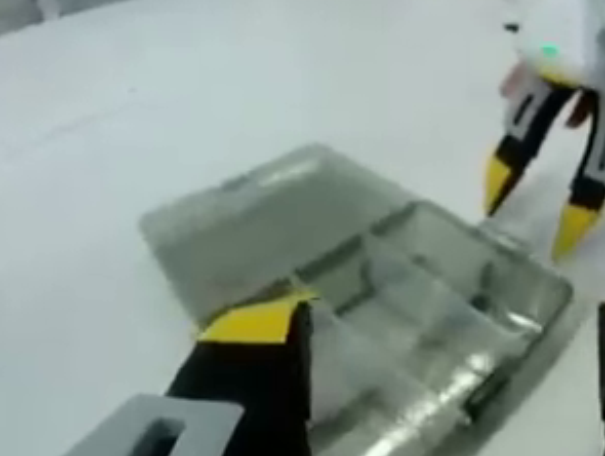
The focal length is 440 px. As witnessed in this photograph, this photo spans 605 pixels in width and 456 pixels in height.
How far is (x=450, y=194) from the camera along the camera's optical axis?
34.8cm

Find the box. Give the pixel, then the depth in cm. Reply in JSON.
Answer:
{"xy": [388, 311], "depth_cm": 27.1}

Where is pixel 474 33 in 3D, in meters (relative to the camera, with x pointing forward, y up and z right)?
(0.647, 0.329, 0.286)

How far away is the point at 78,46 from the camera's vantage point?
0.69 meters

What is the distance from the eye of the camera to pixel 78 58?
2.098 ft

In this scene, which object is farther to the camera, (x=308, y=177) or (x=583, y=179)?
(x=308, y=177)

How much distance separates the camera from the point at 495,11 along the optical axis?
76.3 centimetres

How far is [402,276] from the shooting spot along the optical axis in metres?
0.25

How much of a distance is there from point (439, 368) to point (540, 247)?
132 mm

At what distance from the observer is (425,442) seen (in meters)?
0.20

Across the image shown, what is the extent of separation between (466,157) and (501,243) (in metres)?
0.17

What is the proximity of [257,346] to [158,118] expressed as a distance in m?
0.43

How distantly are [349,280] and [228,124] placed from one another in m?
0.26

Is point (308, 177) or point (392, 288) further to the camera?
point (308, 177)

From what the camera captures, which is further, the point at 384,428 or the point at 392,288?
the point at 392,288

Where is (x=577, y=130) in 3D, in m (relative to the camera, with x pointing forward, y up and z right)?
(0.401, 0.099, 0.299)

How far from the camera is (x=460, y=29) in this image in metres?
0.66

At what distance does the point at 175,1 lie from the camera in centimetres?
88.8
